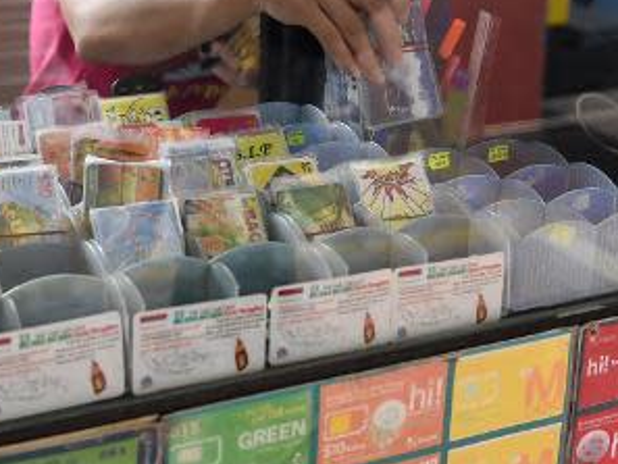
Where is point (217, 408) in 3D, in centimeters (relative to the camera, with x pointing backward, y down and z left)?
(-82, 12, 7)

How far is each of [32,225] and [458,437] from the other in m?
0.38

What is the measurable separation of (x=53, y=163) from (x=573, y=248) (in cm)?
46

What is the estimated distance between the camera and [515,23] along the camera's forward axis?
226cm

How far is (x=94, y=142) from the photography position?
1.01 meters

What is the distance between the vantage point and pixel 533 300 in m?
0.96

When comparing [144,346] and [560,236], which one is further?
[560,236]

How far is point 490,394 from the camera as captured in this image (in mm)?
929

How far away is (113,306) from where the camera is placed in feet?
2.62

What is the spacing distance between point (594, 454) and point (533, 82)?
1327 mm

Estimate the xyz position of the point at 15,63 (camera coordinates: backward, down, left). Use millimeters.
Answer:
(-2255, -339, 591)

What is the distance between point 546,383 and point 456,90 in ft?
1.14

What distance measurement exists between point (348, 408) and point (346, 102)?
15.2 inches

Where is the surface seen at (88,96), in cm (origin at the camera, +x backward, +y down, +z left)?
(-112, -13, 22)

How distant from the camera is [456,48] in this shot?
1176 mm

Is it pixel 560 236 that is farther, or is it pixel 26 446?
pixel 560 236

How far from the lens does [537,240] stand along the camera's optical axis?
96 centimetres

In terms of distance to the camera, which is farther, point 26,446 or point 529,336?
point 529,336

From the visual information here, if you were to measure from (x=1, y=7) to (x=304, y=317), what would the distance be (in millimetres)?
1581

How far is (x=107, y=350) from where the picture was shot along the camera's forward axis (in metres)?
0.78

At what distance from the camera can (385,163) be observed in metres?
0.99
